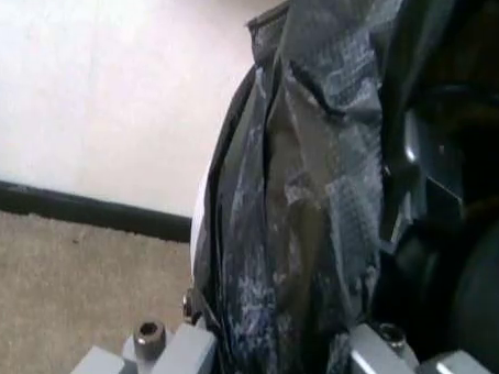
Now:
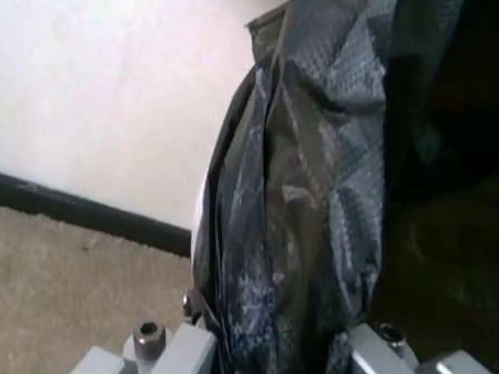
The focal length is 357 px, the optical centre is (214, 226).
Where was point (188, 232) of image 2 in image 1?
[171, 217]
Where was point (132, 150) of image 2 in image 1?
[110, 143]
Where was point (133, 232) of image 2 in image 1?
[119, 222]
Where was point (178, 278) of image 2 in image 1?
[165, 261]
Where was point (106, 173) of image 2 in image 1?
[88, 168]
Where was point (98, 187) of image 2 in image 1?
[82, 182]
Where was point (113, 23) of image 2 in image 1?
[80, 27]
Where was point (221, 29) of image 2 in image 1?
[178, 20]
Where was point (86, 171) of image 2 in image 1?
[70, 168]
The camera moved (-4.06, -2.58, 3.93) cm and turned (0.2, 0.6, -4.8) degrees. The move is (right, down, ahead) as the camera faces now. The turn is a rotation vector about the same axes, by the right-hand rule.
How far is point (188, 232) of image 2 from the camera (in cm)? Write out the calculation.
Same point in image 1: (171, 217)
Lens distortion: small
With the camera's turn undone = (171, 217) rotated by (-0.2, -0.6, 4.8) degrees = (168, 215)
Disparity in x = 168 - 188 = -20 px
Pixels from centre = 168 - 214 = -46 px
Depth = (focal length × move right - pixels from centre × move ahead) / disparity = (357 × (-4.06) - (-46) × 3.93) / (-20) = (-1449.42 - (-180.78)) / (-20) = -1268.64 / (-20) = 63.4 cm
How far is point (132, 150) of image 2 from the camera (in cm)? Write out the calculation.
Same point in image 1: (110, 143)
Lens distortion: small, but non-square pixels can throw off triangulation
Estimated depth ≈ 50.9 cm
